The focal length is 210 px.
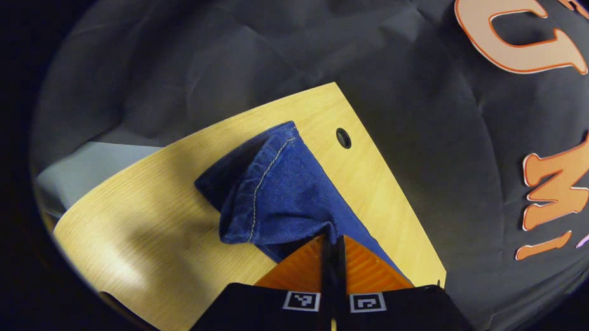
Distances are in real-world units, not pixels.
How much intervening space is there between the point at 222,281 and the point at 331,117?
0.485m

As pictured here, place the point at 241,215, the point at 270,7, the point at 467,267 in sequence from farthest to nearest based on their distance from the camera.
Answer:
the point at 467,267, the point at 270,7, the point at 241,215

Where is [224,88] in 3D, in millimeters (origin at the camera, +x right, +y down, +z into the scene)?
(-263, -301, 653)

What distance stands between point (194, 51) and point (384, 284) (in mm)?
757

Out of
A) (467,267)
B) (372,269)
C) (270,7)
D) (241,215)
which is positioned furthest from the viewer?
(467,267)

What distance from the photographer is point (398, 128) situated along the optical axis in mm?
563

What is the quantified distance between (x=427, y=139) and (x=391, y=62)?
0.284 meters

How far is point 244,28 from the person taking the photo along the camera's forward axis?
48.3cm

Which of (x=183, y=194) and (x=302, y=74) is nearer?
(x=183, y=194)

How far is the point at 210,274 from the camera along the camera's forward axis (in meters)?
0.193

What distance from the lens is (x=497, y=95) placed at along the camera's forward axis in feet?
0.920

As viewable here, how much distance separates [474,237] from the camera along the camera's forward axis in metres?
0.494

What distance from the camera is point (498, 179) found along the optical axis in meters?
0.362

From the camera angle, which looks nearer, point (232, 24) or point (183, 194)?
point (183, 194)

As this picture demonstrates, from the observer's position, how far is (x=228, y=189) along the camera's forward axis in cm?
24.9

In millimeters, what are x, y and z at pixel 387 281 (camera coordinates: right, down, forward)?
(40, 65, 75)

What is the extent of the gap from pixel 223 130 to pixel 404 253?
2.048 feet

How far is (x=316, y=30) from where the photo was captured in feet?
1.566

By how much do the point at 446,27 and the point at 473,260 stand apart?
101.3cm

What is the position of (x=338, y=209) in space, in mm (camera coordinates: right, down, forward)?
(83, 101, 385)

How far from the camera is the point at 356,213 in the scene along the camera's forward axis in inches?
17.29

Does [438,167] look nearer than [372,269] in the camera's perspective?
No

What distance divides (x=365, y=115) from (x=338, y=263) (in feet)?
2.001
